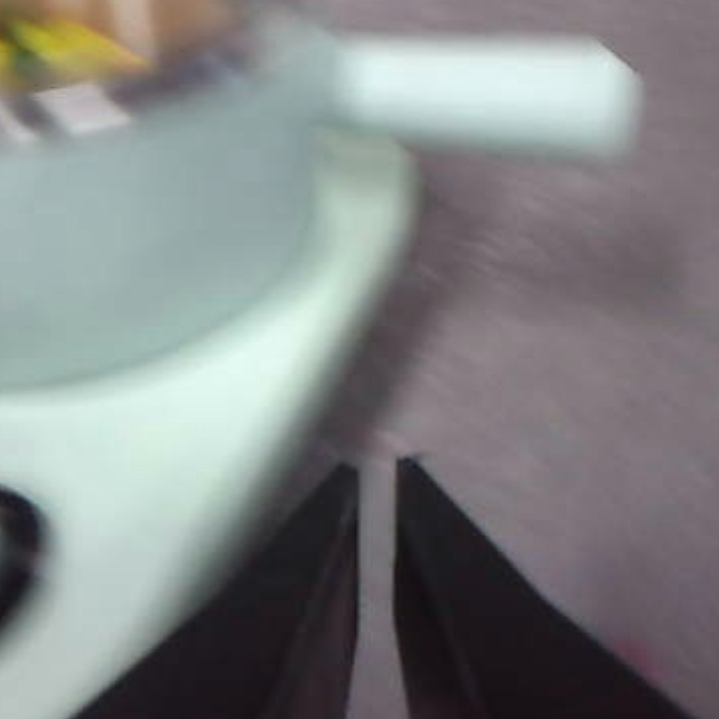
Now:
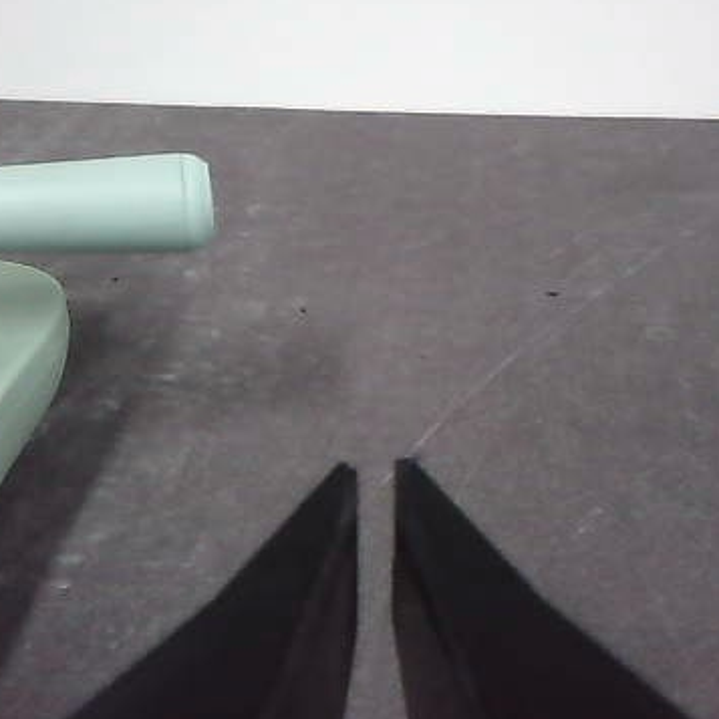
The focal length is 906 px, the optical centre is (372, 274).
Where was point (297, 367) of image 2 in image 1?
[623, 260]
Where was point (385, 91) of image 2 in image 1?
out of view
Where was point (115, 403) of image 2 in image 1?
[433, 272]
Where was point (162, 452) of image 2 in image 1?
[480, 335]
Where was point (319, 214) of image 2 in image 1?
[653, 70]
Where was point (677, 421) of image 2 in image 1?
out of view
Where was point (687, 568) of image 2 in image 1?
out of view
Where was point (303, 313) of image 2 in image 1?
[632, 194]
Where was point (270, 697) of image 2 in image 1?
on the gripper
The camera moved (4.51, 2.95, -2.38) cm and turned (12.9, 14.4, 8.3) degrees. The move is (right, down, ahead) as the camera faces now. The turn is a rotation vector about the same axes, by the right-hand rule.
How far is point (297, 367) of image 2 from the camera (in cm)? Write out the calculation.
Match in image 1: (623, 260)
Lens distortion: small
Without the rotation = (623, 260) rotated by (-12.9, -14.4, -8.3) degrees = (402, 444)
Parallax in x = 402 − 297 = 105 px
Pixels from centre = 402 − 372 = 30 px
Depth = (focal length × move right − pixels from centre × move ahead) ÷ parallax = (906 × 4.51 − 30 × (-2.38)) ÷ 105 = (4086.06 − (-71.4)) ÷ 105 = 4157.46 ÷ 105 = 39.6 cm
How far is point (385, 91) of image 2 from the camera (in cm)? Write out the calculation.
Match in image 1: out of view, so can't triangulate
Estimated depth ≈ 71.0 cm
